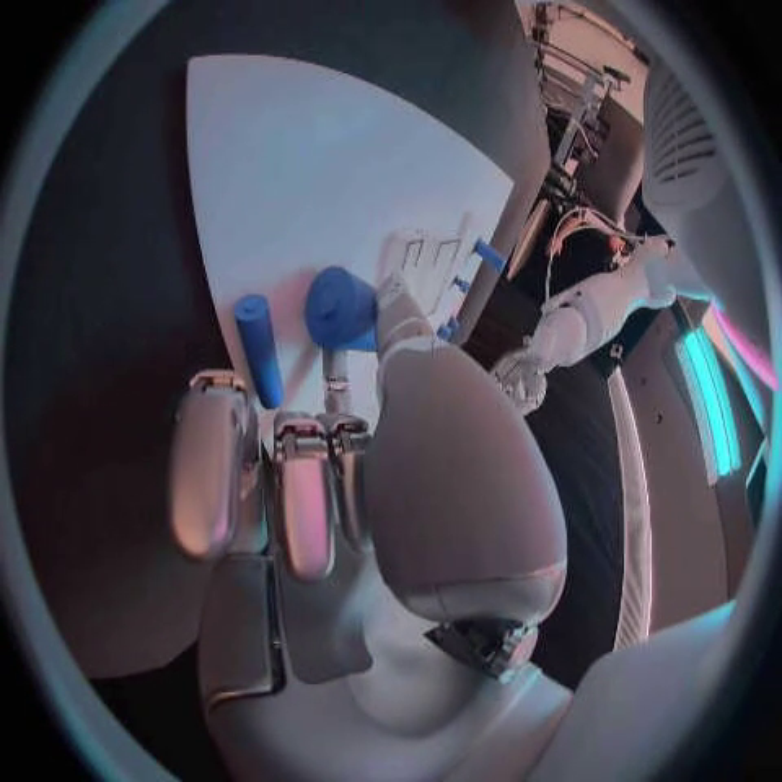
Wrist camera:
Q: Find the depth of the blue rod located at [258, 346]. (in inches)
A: 3.1 inches
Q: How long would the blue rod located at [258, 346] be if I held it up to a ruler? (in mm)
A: 47 millimetres
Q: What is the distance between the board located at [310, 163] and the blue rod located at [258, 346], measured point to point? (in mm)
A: 64 millimetres
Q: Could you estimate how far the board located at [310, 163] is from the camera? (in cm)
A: 6.7 centimetres
